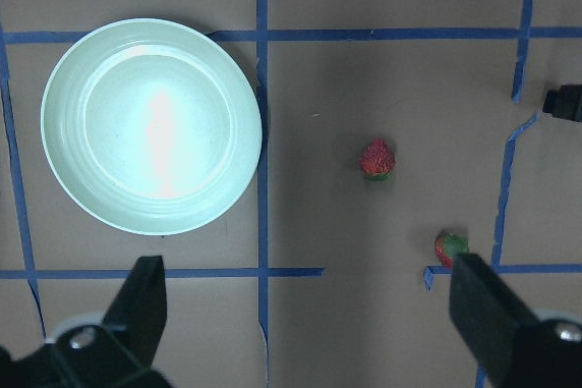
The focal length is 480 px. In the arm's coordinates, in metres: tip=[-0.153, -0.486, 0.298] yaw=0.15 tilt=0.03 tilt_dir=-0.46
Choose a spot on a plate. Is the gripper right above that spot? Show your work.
Plate: pixel (153, 126)
Going straight down, the gripper lands at: (283, 121)
Offset right in the picture ≈ -0.122 m
Offset up in the picture ≈ -0.002 m
Picture right, in the arm's axes = (cos(yaw), sin(yaw)) = (cos(0.15), sin(0.15)) = (0.989, 0.149)
Picture up, in the arm's axes = (-sin(yaw), cos(yaw)) = (-0.149, 0.989)
Move = offset right × picture right + offset up × picture up = -0.122 × (0.989, 0.149) + (-0.002) × (-0.149, 0.989) = (-0.120, -0.020) m
New position = tip + move = (-0.153, -0.486) + (-0.120, -0.020) = (-0.273, -0.506) m
Distance to move = √((-0.120)² + (-0.020)²) = 0.122 m
Lined up (within 0.02 m)? 0.122 ≥ 0.02, so no
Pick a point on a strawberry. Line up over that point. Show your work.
Strawberry: pixel (376, 160)
Going straight down, the gripper lands at: (283, 121)
Offset right in the picture ≈ 0.084 m
Offset up in the picture ≈ -0.034 m
Picture right, in the arm's axes = (cos(yaw), sin(yaw)) = (cos(0.15), sin(0.15)) = (0.989, 0.149)
Picture up, in the arm's axes = (-sin(yaw), cos(yaw)) = (-0.149, 0.989)
Move = offset right × picture right + offset up × picture up = 0.084 × (0.989, 0.149) + (-0.034) × (-0.149, 0.989) = (0.088, -0.021) m
New position = tip + move = (-0.153, -0.486) + (0.088, -0.021) = (-0.065, -0.507) m
Distance to move = √(0.088² + (-0.021)²) = 0.090 m
Lined up already (within 0.02 m)? 0.090 ≥ 0.02, so no
